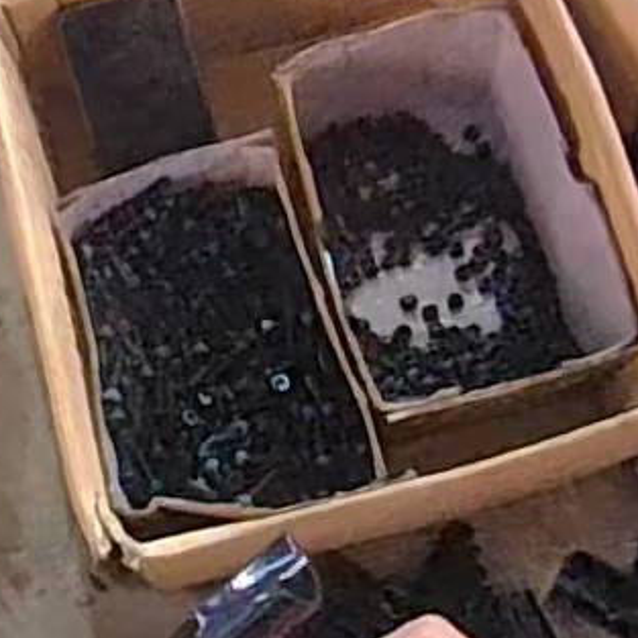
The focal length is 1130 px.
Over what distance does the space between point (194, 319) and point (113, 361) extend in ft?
0.173

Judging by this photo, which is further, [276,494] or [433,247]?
[433,247]

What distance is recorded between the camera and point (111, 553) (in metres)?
0.515

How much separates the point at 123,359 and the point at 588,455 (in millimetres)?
238

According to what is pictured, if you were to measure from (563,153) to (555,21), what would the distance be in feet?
0.232

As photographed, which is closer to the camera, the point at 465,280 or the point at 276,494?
the point at 276,494

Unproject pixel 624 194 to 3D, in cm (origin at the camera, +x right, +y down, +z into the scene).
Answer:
(15.3, -6.3, 58.0)

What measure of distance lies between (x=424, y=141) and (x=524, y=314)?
12.6cm

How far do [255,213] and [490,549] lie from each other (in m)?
0.228

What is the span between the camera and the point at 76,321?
1.886ft

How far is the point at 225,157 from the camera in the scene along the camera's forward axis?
0.612m

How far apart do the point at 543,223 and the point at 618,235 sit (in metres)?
0.084

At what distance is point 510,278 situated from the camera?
0.685 m

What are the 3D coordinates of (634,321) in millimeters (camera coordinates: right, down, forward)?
(159, 1, 586)

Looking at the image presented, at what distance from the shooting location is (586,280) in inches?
24.48

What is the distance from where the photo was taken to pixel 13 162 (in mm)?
569

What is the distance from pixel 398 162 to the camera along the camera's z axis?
705 millimetres

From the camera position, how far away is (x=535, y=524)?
646 millimetres

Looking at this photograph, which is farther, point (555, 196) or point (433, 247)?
point (433, 247)

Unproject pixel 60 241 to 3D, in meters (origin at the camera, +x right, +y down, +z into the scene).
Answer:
(-0.136, -0.041, 0.588)

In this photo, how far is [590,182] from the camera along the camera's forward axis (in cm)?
59.9
